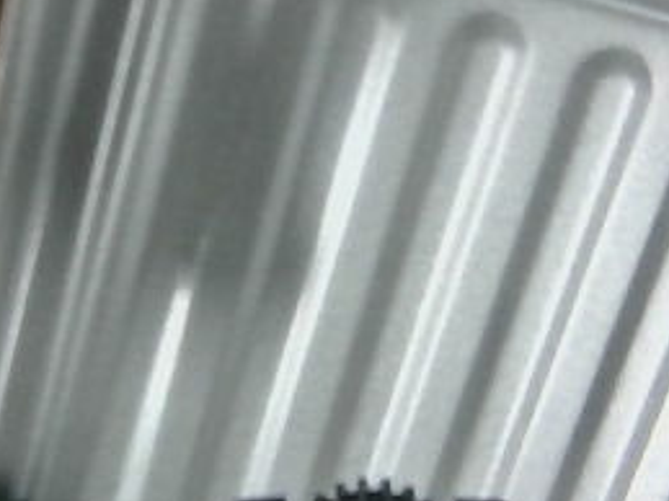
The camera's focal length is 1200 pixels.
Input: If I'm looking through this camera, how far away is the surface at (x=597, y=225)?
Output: 19.3 cm
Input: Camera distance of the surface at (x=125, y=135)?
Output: 18.3 cm
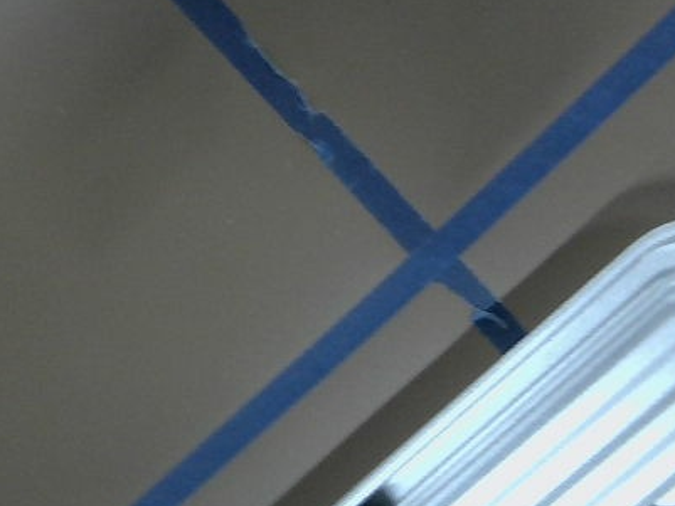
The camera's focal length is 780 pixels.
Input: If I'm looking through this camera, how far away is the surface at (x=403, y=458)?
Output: 22.5 cm
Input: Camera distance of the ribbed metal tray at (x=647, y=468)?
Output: 22.6 cm
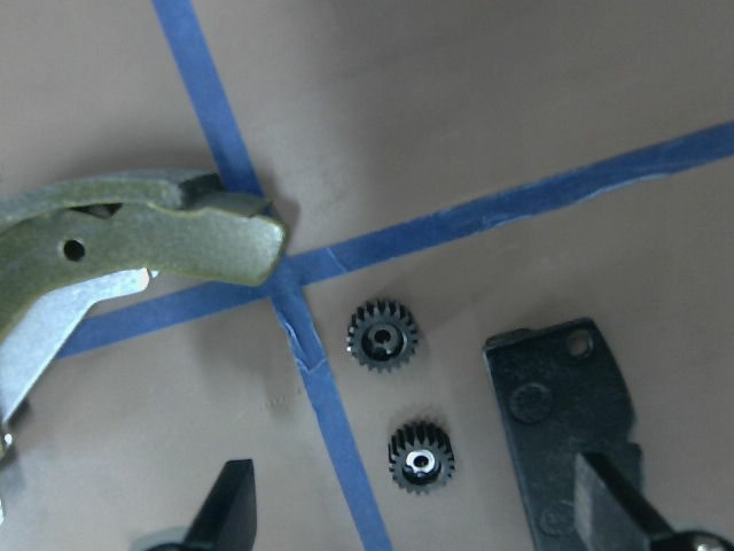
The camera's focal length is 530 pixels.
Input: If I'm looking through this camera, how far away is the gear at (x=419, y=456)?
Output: 17.7 cm
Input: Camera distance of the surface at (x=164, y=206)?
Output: 12.8 cm
